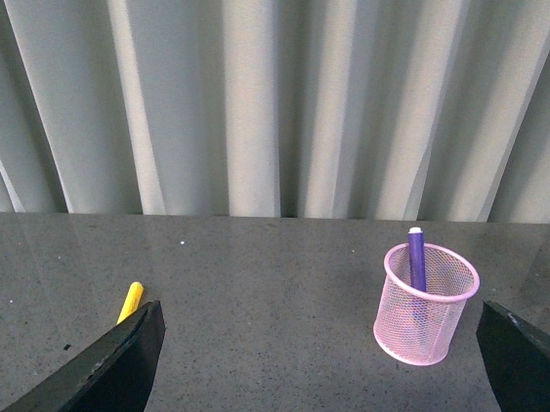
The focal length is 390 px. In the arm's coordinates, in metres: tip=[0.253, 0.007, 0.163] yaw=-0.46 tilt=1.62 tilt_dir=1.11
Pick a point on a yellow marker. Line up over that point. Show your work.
Yellow marker: at (130, 301)
Going straight down, the gripper lands: below the picture
Offset right in the picture ≈ -0.176 m
Offset up in the picture ≈ 0.289 m
Picture right, in the arm's axes = (cos(yaw), sin(yaw)) = (cos(-0.46), sin(-0.46)) = (0.896, -0.444)
Picture up, in the arm's axes = (-sin(yaw), cos(yaw)) = (0.444, 0.896)
Move = offset right * picture right + offset up * picture up = -0.176 * (0.896, -0.444) + 0.289 * (0.444, 0.896) = (-0.029, 0.337) m
Goal = tip + move = (0.253, 0.007) + (-0.029, 0.337) = (0.224, 0.344) m
Length of the move = sqrt((-0.029)^2 + 0.337^2) = 0.338 m
Lined up to begin with (within 0.02 m)? 0.338 >= 0.02, so no
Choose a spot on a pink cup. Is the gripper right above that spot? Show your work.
Pink cup: at (428, 306)
Going straight down, the gripper lands: below the picture
Offset right in the picture ≈ 0.131 m
Offset up in the picture ≈ 0.203 m
Picture right, in the arm's axes = (cos(yaw), sin(yaw)) = (cos(-0.46), sin(-0.46)) = (0.896, -0.444)
Picture up, in the arm's axes = (-sin(yaw), cos(yaw)) = (0.444, 0.896)
Move = offset right * picture right + offset up * picture up = 0.131 * (0.896, -0.444) + 0.203 * (0.444, 0.896) = (0.208, 0.124) m
Goal = tip + move = (0.253, 0.007) + (0.208, 0.124) = (0.461, 0.131) m
Length of the move = sqrt(0.208^2 + 0.124^2) = 0.242 m
Lined up (within 0.02 m)? 0.242 >= 0.02, so no
